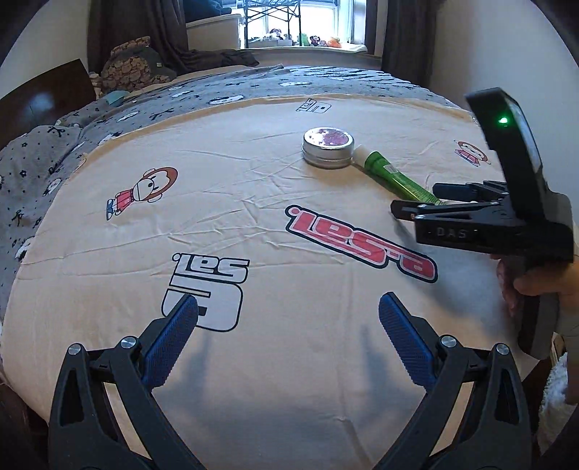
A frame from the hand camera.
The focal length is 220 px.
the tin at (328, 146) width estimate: 6.4 centimeters
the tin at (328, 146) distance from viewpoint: 24.6 centimeters
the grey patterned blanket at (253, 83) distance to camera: 60.0 centimeters
